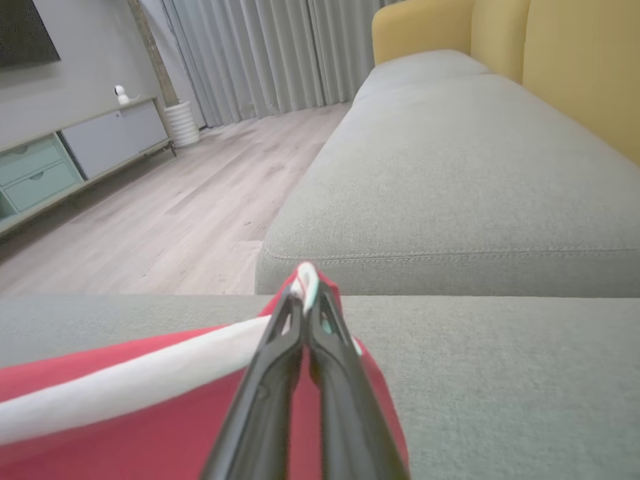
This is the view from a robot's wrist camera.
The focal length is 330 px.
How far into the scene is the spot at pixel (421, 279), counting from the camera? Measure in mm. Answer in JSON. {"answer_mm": 397}
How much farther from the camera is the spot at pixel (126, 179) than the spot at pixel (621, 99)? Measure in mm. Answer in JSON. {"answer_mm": 1967}
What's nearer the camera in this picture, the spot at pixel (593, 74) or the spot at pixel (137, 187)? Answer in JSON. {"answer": "spot at pixel (593, 74)"}
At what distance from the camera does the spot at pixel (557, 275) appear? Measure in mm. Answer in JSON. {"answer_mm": 357}
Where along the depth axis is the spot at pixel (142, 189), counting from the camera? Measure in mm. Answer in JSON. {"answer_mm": 2167}
